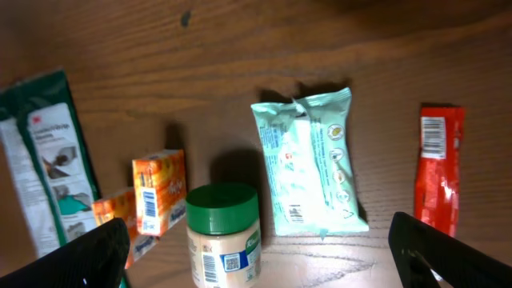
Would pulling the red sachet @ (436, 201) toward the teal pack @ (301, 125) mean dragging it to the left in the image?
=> Yes
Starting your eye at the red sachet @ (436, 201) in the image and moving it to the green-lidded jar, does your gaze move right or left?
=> Left
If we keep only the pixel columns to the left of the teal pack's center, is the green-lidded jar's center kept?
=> Yes
